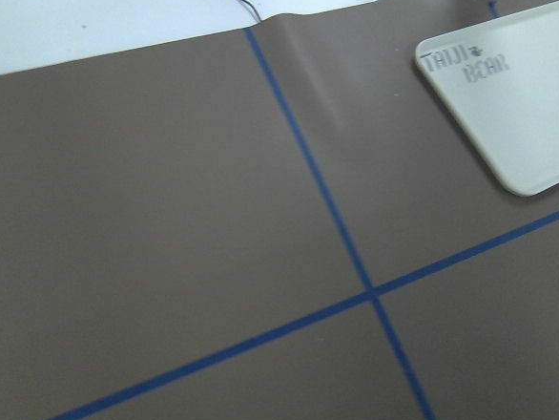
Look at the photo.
### Which is closer to the camera if you compare the surface at 555,267 and the surface at 60,415? Use a full sentence.
Measured from the camera, the closer of the surface at 555,267 and the surface at 60,415 is the surface at 60,415.

### Is the surface at 384,19 farther from the camera than the surface at 171,253, or is it the other way around? Use a full sentence.
Depth comparison of the surface at 384,19 and the surface at 171,253: the farther is the surface at 384,19.

### From this vantage point, how far off is the surface at 511,348? I need it in cm. Use a full sentence.
The surface at 511,348 appears at a camera distance of 45.7 cm.

### Depth to the surface at 71,136, please. I need it in cm. Use a full sentence.
The estimated depth of the surface at 71,136 from the camera is 52.2 cm.

### the surface at 260,244 further than 30 cm from cam
Return a boolean.
True

